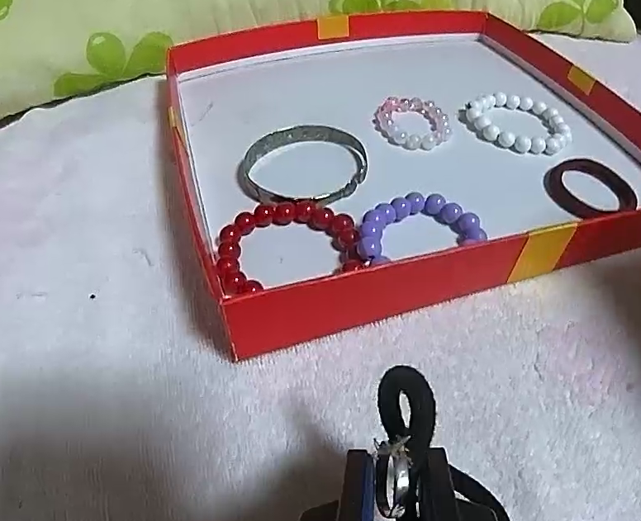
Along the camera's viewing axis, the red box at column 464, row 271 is 0.181 meters out.
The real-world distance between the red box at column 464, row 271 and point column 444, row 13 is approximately 0.295 meters.
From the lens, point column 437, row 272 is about 0.177 meters away.
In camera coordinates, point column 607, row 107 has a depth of 0.289 meters.
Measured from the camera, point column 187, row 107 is 0.315 meters away.
